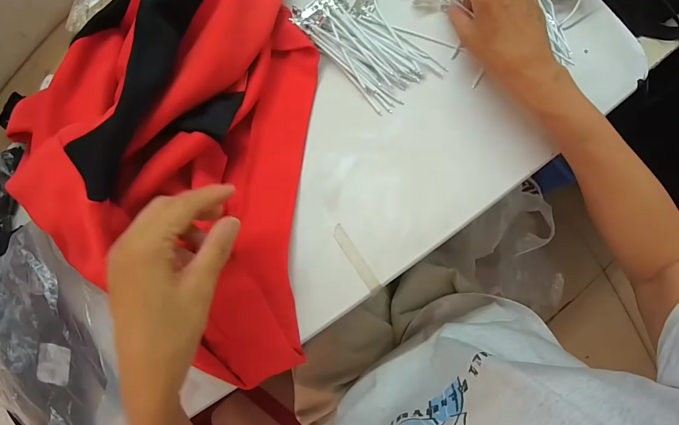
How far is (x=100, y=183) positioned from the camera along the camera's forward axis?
10.26 inches

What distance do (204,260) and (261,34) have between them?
0.207 m

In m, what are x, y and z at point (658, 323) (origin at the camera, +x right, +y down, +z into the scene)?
(0.250, 0.086, 0.213)

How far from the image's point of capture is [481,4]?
0.252 metres

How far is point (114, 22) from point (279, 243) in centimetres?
32.3

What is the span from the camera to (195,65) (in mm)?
282

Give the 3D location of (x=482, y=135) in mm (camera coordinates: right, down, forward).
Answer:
(123, -69, 312)

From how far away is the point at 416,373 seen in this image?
392 millimetres

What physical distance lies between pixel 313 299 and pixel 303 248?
4.4 cm

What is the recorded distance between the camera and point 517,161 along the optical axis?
0.305 metres

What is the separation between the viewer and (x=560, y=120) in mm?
261

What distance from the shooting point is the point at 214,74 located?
28.7 cm

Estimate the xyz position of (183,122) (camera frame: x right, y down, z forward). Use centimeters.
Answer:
(-13.2, -7.5, 29.5)

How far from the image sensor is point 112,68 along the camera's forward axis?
318 mm

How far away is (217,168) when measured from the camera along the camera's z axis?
12.51 inches
